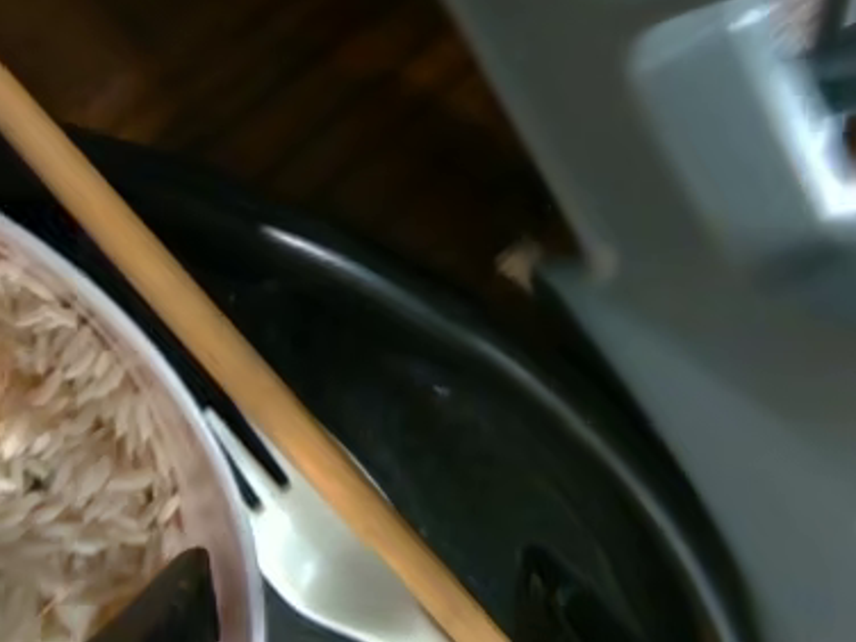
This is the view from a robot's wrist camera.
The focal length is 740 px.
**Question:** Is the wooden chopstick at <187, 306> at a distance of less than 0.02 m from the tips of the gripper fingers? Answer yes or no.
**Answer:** No

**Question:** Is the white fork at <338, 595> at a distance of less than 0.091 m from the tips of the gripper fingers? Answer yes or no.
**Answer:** Yes

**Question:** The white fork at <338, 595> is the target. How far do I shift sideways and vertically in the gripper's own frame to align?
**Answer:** Left 0.005 m, then down 0.036 m

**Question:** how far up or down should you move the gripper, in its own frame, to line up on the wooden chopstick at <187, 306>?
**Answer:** Up 0.026 m

